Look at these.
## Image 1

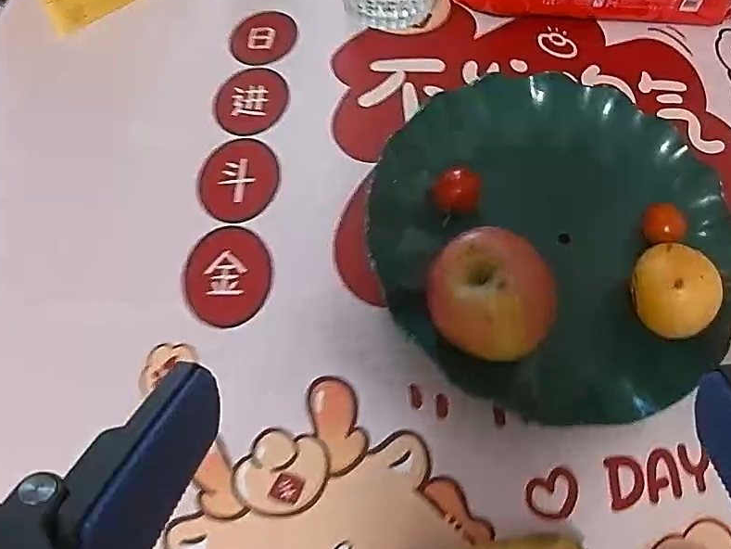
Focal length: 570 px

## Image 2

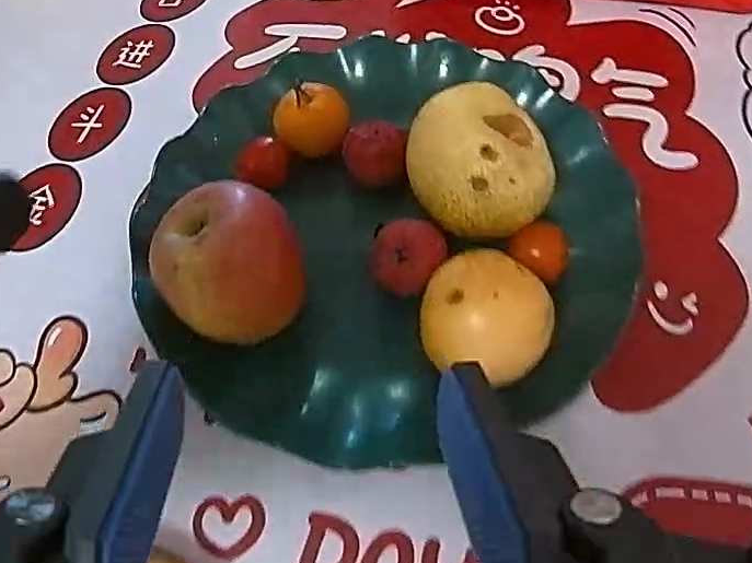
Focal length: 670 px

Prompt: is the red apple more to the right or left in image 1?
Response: right

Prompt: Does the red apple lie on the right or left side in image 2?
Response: left

